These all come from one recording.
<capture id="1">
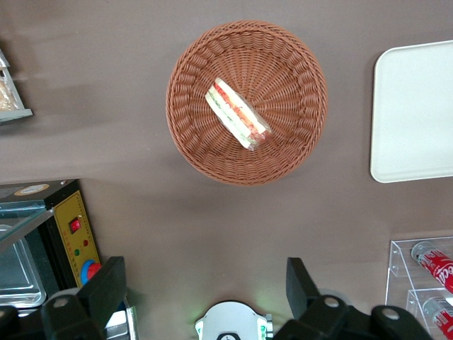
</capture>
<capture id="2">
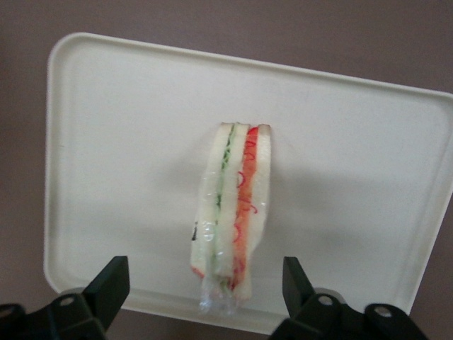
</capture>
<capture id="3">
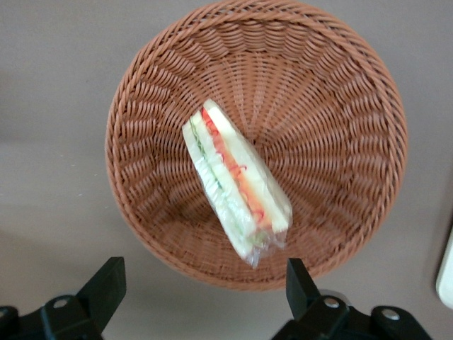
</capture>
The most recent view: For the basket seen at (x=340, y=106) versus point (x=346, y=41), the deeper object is the basket seen at (x=340, y=106).
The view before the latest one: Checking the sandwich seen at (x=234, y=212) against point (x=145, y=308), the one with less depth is the sandwich seen at (x=234, y=212).
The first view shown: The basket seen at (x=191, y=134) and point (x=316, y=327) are 48.9 cm apart.
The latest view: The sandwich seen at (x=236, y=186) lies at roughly 23.1 cm from the camera.
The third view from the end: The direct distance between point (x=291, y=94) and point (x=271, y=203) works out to 23.8 cm.
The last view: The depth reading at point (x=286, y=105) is 29.4 cm.
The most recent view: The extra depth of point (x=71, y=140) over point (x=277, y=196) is 9.7 cm.
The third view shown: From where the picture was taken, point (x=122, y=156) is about 27.9 cm away.
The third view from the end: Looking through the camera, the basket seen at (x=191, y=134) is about 54.8 cm away.
